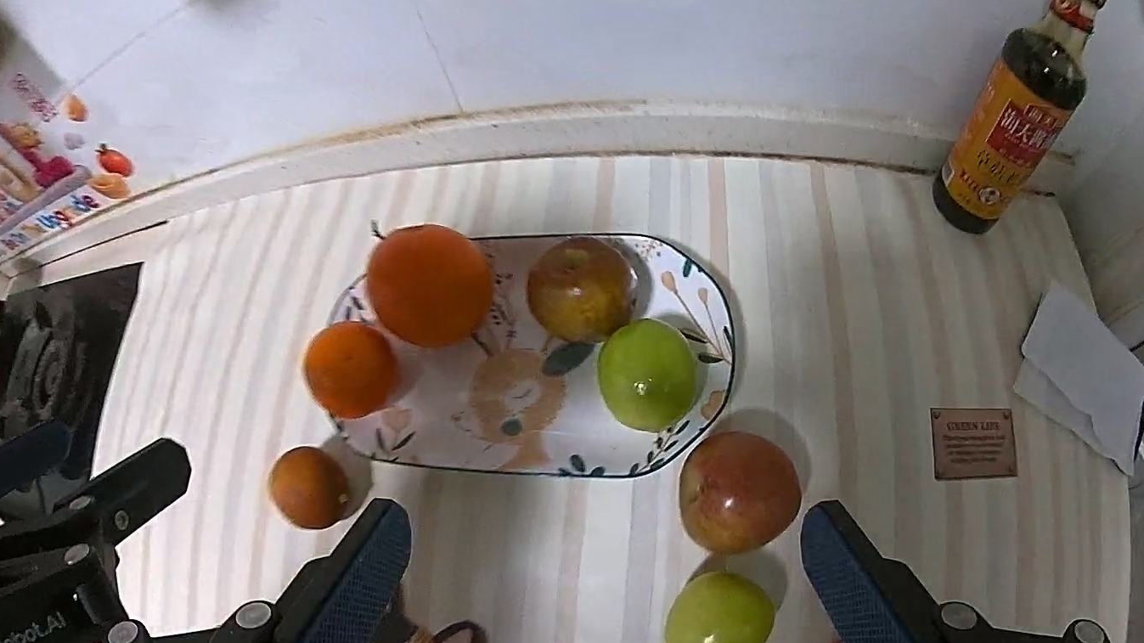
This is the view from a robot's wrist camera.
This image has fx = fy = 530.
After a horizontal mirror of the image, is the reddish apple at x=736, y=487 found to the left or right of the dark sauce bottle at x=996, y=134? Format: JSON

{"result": "right"}

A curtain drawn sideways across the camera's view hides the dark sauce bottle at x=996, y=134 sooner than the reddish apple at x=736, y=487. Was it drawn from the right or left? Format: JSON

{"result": "right"}

